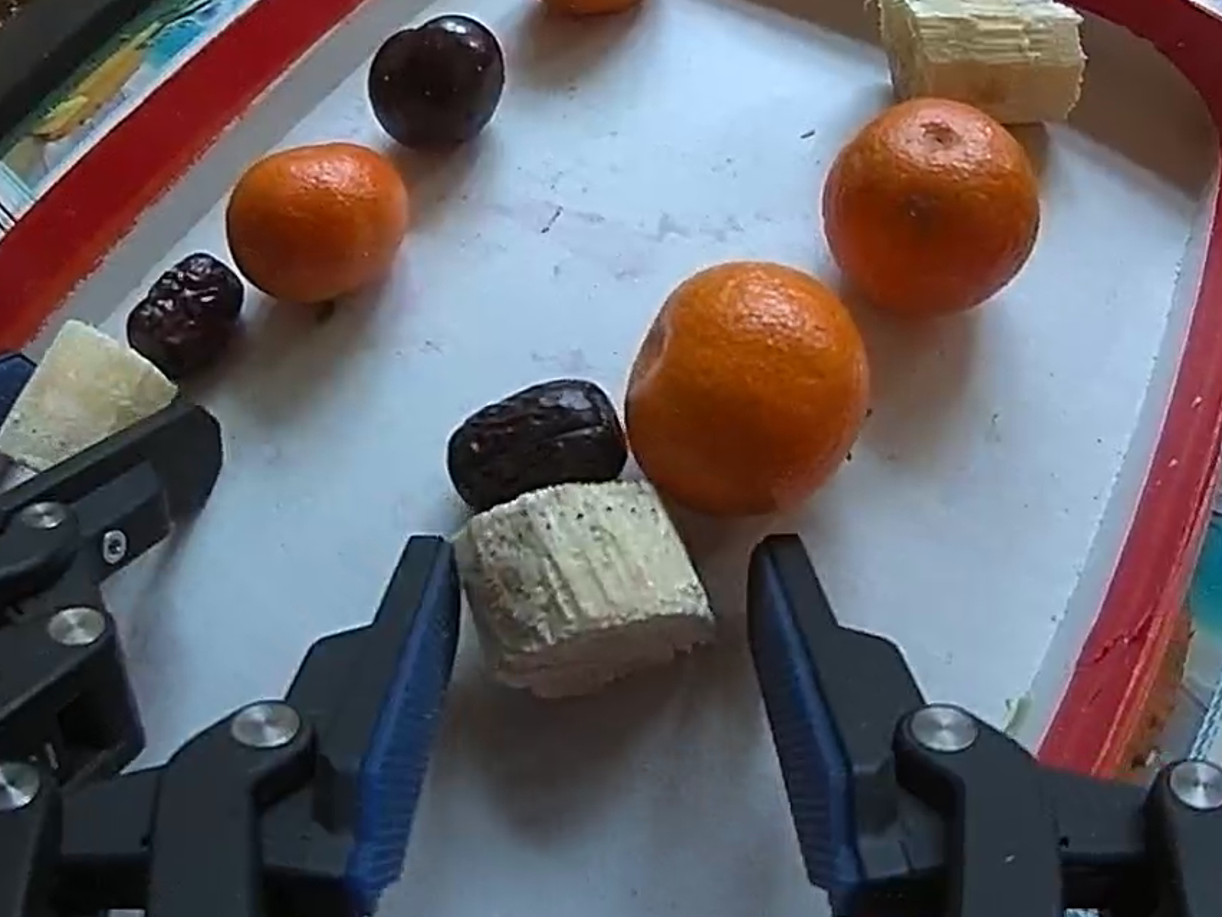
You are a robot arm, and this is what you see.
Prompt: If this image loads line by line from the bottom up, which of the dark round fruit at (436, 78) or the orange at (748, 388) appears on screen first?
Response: The orange.

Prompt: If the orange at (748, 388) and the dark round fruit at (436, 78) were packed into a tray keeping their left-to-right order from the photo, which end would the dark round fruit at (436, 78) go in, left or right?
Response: Left.

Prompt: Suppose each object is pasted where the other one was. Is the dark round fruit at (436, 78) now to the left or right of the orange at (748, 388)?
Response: Right.

